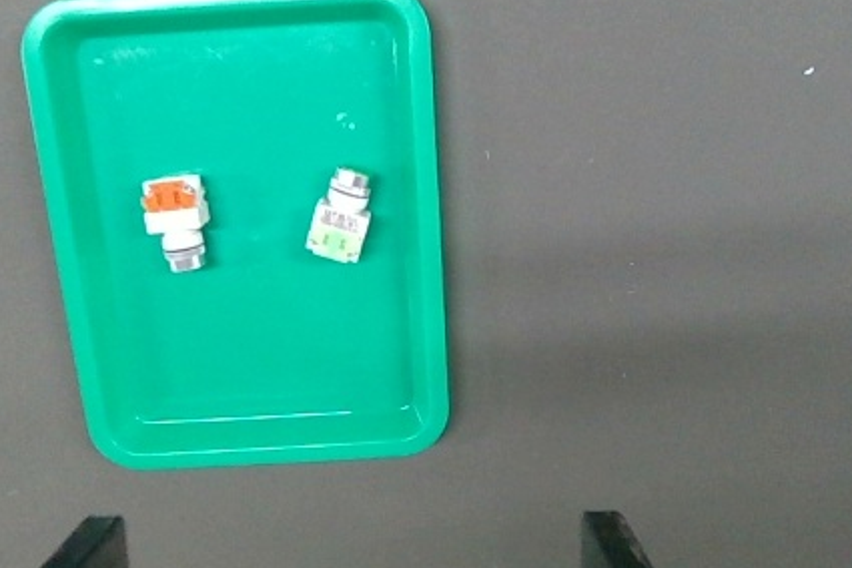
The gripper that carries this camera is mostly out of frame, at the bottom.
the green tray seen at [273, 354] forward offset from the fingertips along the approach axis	41.4 centimetres.
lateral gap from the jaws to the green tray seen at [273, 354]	Left 9.0 centimetres.
